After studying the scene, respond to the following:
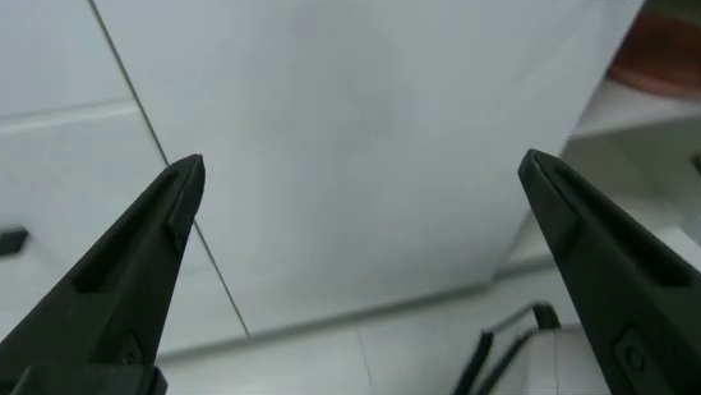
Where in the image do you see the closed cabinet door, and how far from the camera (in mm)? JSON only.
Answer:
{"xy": [351, 124], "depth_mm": 344}

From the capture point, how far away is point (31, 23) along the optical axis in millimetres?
231

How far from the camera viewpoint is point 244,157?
34.2cm

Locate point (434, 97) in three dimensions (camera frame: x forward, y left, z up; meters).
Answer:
(0.345, -0.069, 0.081)

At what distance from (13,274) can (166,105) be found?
10.13 inches

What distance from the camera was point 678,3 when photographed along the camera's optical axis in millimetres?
546

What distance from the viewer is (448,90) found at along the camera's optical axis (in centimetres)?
34.3

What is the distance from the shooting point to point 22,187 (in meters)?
0.315

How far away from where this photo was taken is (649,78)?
0.496 meters

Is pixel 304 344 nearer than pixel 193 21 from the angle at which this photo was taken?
No

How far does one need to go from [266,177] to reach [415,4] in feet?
0.597

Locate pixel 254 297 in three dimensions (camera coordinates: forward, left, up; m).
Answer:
(0.521, 0.119, -0.124)

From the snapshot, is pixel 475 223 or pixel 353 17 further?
pixel 475 223

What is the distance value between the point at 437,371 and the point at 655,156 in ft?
1.796

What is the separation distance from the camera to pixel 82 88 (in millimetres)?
266

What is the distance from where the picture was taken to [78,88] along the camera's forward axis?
0.872ft

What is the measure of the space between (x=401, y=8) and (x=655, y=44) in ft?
1.423

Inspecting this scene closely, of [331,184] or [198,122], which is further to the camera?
[331,184]
